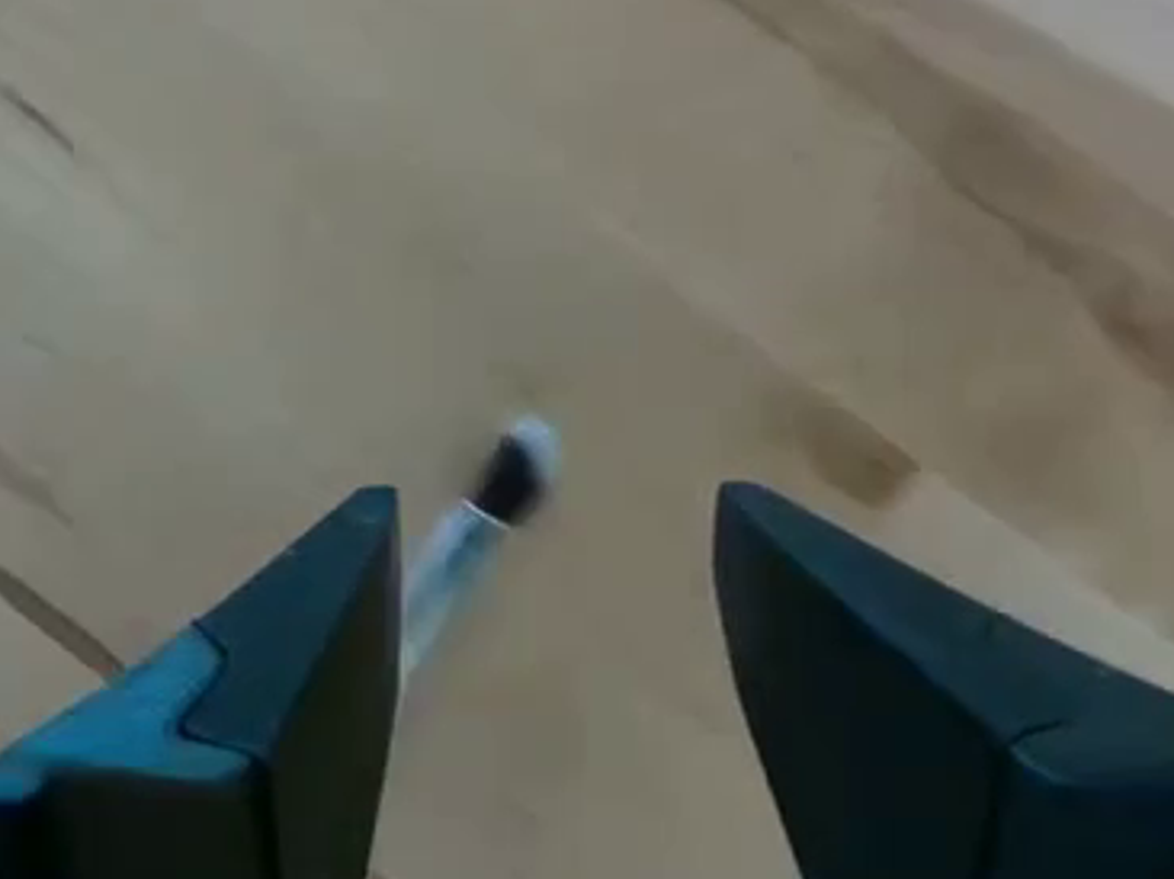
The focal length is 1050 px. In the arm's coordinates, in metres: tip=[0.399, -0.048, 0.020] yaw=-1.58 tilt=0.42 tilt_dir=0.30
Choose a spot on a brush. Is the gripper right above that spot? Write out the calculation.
Brush: pixel (482, 514)
Going straight down, the gripper lands at: (588, 511)
Error right in the picture ≈ -0.014 m
Error up in the picture ≈ -0.001 m
Picture right, in the arm's axes = (cos(yaw), sin(yaw)) = (cos(-1.58), sin(-1.58)) = (-0.009, -1.000)
Picture up, in the arm's axes = (-sin(yaw), cos(yaw)) = (1.000, -0.009)
Move = error right × picture right + error up × picture up = -0.014 × (-0.009, -1.000) + (-0.001) × (1.000, -0.009) = (-0.001, 0.014) m
Goal = tip + move = (0.399, -0.048) + (-0.001, 0.014) = (0.398, -0.034) m
Length of the move = √((-0.001)² + 0.014²) = 0.014 m
Lined up (within 0.02 m)? 0.014 < 0.02, so yes
